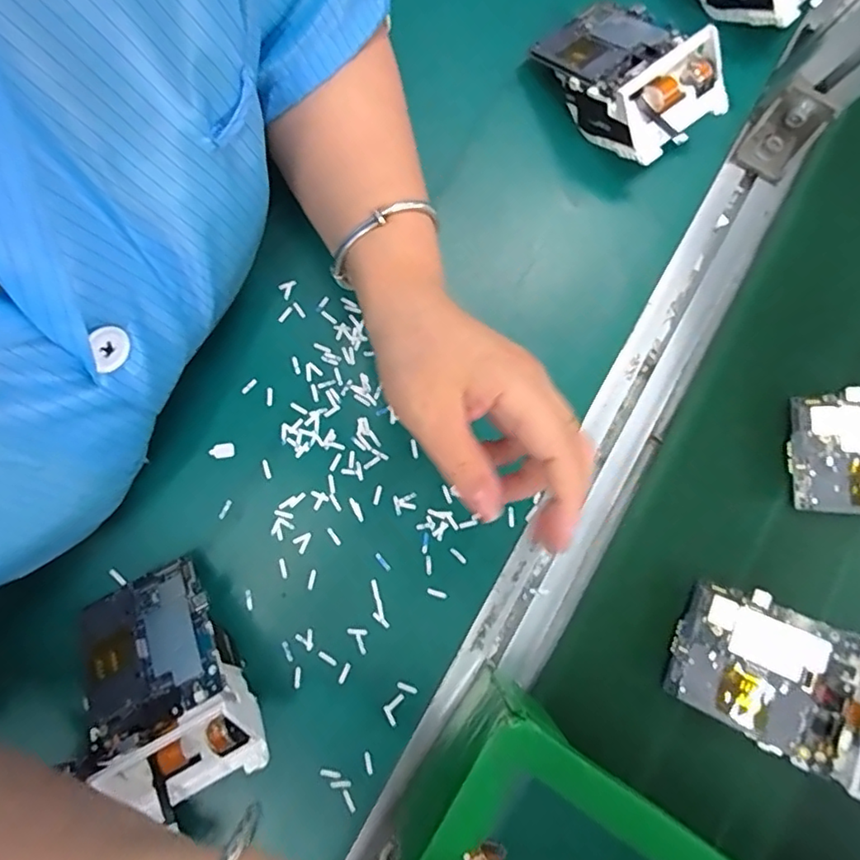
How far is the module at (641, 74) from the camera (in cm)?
38.1
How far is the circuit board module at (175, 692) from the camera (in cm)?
32.1
